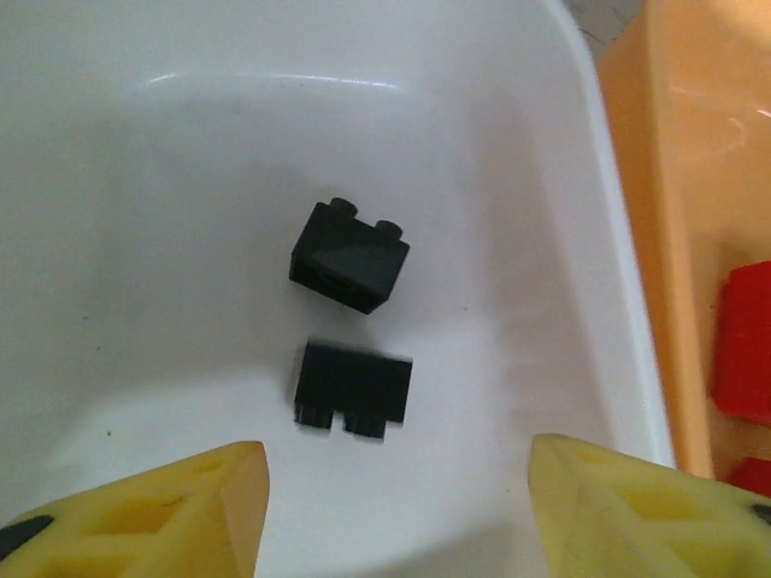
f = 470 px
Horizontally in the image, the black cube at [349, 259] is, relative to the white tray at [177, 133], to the right.
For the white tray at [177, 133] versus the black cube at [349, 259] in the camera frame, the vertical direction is up.
